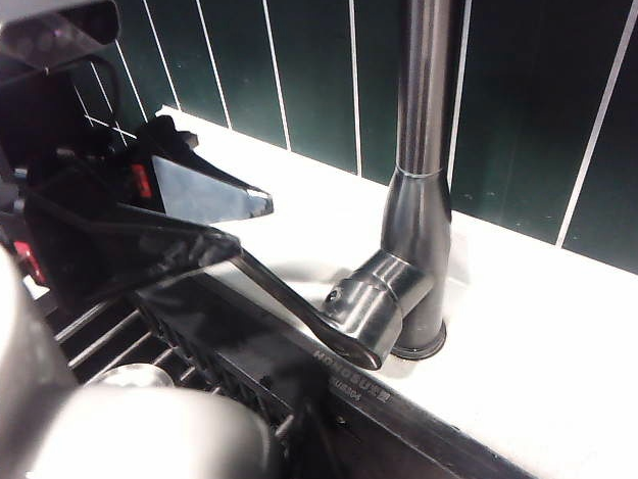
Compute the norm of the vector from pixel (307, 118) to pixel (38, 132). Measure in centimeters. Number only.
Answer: 20.9
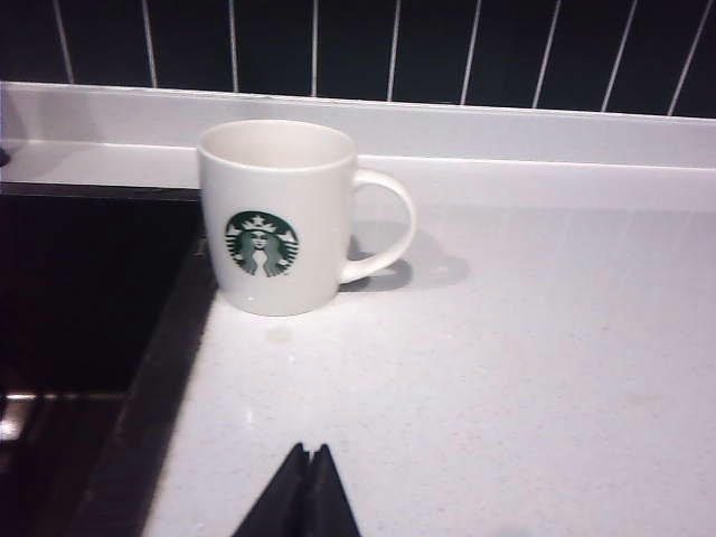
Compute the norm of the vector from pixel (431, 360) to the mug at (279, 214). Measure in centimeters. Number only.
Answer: 11.1
